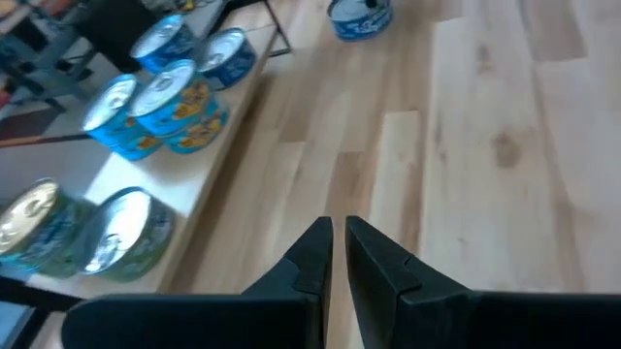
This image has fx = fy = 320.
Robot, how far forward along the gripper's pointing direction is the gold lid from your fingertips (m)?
approx. 0.170 m
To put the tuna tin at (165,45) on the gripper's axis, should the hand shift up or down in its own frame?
up
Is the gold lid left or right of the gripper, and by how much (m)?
left by 0.286 m
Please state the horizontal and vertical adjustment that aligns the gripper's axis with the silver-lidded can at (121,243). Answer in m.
left by 0.174 m, down by 0.089 m
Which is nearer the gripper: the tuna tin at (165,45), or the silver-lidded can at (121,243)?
the silver-lidded can
